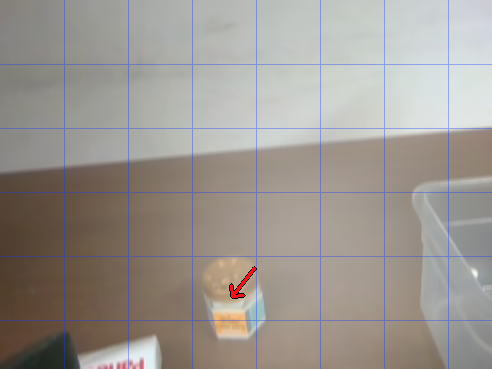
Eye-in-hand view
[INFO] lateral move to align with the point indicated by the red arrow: left 4.0 cm
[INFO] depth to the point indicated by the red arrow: 29.2 cm
